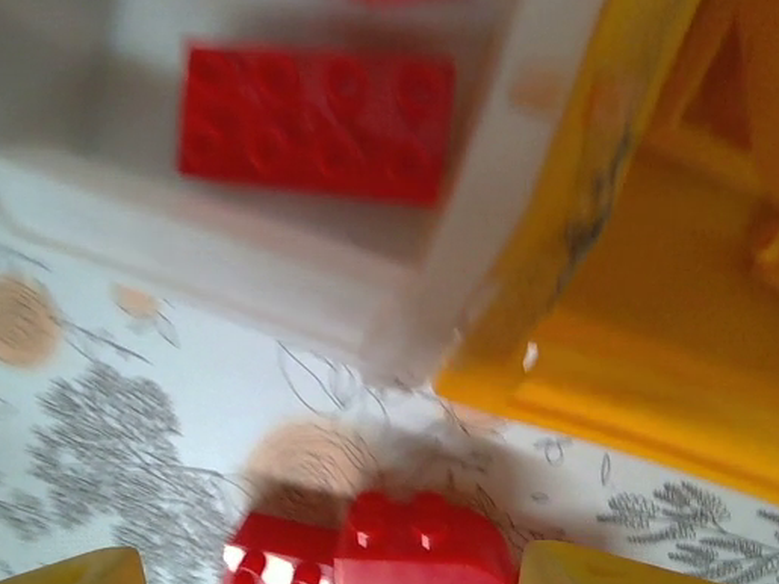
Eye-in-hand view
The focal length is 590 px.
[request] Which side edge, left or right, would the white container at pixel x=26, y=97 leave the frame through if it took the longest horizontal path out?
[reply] right
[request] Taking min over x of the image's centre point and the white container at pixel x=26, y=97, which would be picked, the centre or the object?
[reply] the object
